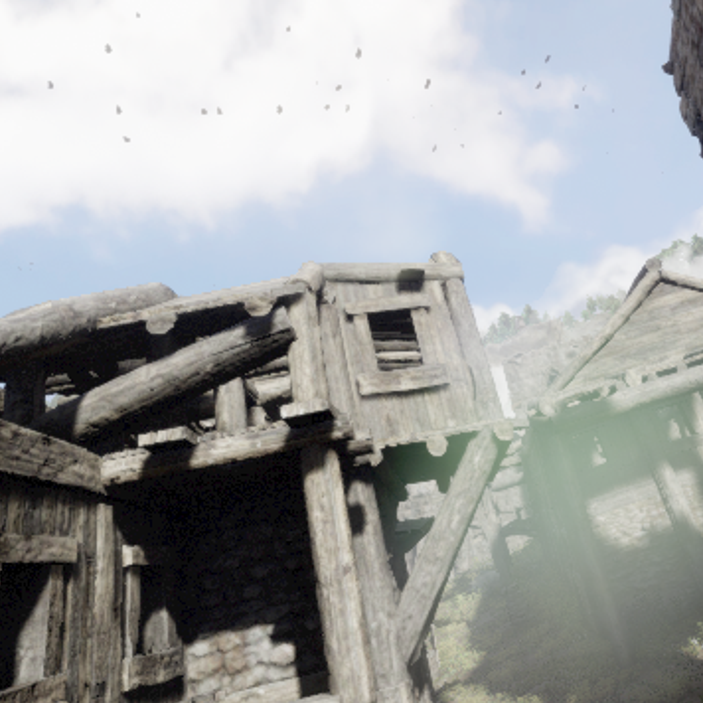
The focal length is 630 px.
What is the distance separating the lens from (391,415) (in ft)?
31.5

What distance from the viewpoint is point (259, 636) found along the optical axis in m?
8.81

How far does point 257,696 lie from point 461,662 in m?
13.3

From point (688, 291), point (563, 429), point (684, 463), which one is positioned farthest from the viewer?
point (688, 291)

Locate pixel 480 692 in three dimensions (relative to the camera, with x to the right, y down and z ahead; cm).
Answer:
(319, 799, 1562)

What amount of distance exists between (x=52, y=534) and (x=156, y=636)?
8.41 ft

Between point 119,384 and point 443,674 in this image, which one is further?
point 443,674

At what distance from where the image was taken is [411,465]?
1152 centimetres

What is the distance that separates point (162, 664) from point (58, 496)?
8.62 feet

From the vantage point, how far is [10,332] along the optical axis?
607cm

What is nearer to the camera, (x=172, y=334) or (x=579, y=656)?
(x=172, y=334)

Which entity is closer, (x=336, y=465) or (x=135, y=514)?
(x=336, y=465)

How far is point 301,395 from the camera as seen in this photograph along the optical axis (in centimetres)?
744

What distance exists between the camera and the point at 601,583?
44.2 ft

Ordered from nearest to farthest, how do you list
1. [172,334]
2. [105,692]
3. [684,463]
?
[105,692]
[172,334]
[684,463]

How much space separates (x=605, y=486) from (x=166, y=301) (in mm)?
11971

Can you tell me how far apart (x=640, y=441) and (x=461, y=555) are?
2499 centimetres

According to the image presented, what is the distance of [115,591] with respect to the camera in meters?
7.38

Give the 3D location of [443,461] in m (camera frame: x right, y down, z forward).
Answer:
(1.46, 1.64, 9.78)

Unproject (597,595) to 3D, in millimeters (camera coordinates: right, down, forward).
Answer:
(5309, 5150, 13486)

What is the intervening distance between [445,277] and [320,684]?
5865 millimetres

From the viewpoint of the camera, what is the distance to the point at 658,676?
1152cm

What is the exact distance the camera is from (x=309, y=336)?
25.2 feet
